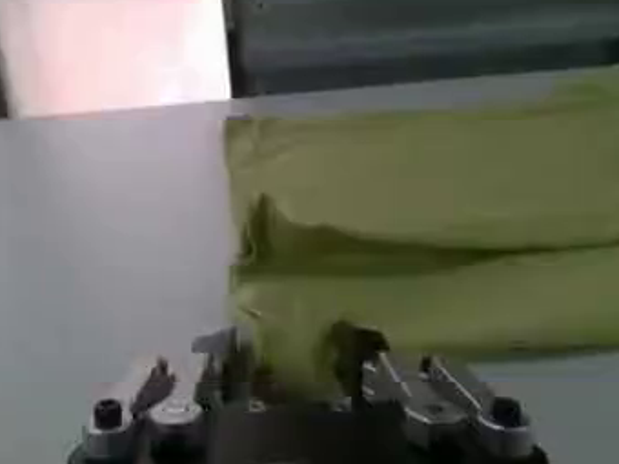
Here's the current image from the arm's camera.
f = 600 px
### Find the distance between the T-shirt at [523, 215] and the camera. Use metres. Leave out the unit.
0.314

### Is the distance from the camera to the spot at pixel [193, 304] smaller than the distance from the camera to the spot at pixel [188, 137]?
Yep

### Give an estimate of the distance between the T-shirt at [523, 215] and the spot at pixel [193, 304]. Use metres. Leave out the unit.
0.172

